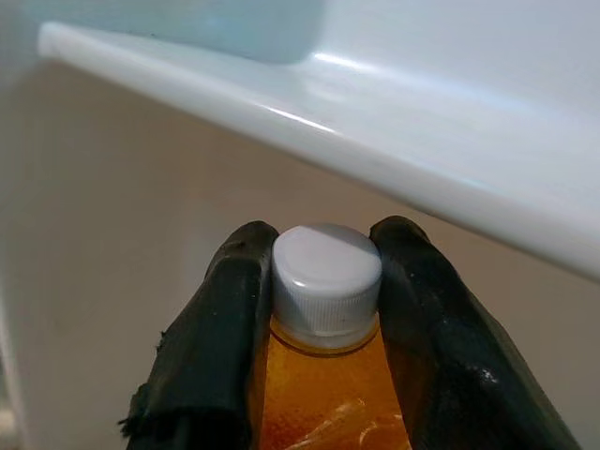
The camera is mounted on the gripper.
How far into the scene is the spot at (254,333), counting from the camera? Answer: Approximately 61 millimeters
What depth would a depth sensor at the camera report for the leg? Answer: Not visible
